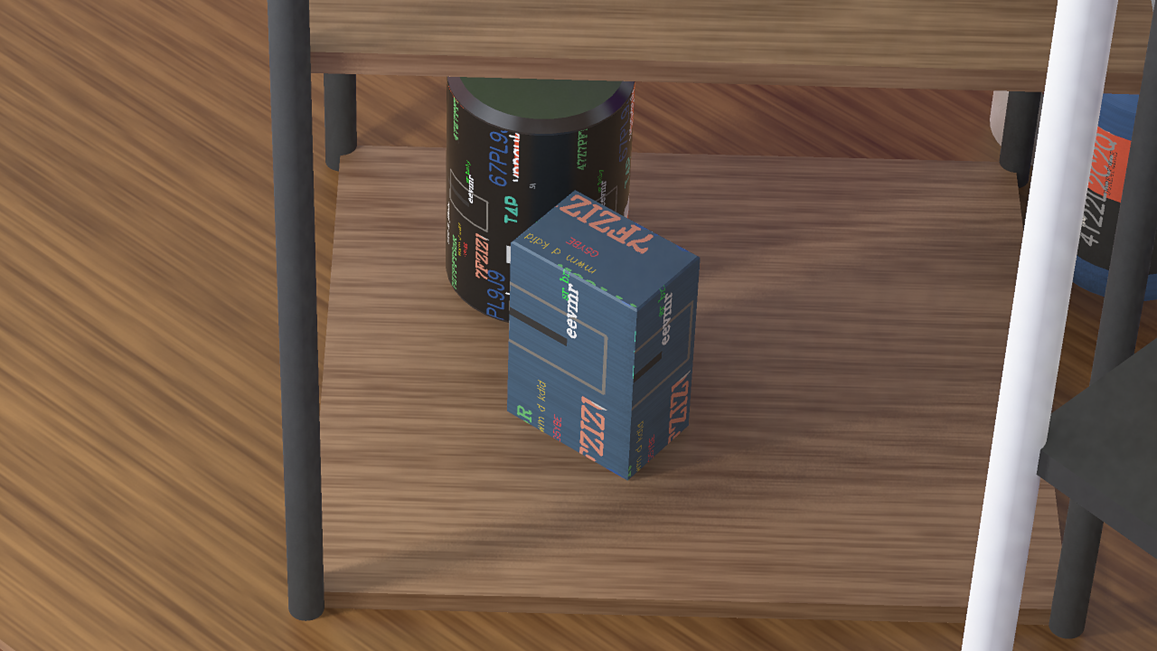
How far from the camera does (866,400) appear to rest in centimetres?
149.8

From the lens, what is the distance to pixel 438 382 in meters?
1.50

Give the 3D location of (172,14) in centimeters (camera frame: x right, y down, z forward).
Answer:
(-18.2, -13.9, 167.7)

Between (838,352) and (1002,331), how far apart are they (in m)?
0.07

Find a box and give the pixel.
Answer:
(601, 334)

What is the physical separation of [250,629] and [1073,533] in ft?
1.01

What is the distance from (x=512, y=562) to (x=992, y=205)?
11.47 inches

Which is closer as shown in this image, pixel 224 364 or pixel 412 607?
pixel 412 607

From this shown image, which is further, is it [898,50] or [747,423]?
[747,423]

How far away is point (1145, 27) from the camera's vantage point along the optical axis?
1257 mm

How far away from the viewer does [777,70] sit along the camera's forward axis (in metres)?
1.24

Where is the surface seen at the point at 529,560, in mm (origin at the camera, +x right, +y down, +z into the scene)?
(-19, 89, 1429)

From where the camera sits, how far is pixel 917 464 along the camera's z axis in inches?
57.98

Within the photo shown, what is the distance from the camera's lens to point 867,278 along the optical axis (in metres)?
1.55

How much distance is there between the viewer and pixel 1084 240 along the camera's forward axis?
5.077ft

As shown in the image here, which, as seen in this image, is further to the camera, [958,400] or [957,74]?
[958,400]

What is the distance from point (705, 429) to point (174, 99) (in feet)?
1.00

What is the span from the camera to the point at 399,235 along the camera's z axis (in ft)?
5.12
